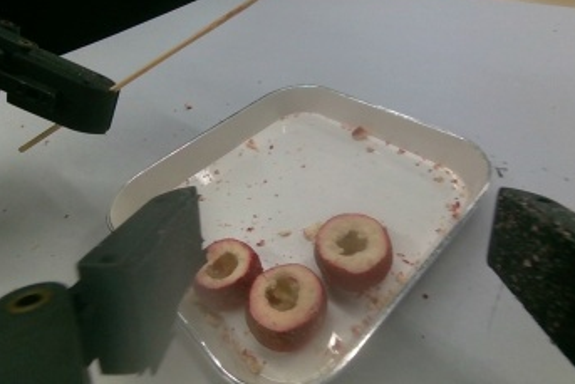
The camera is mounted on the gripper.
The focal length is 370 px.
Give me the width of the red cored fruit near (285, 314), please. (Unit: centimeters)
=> 2.7
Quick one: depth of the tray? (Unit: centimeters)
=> 20.8
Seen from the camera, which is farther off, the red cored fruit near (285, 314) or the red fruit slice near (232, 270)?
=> red fruit slice
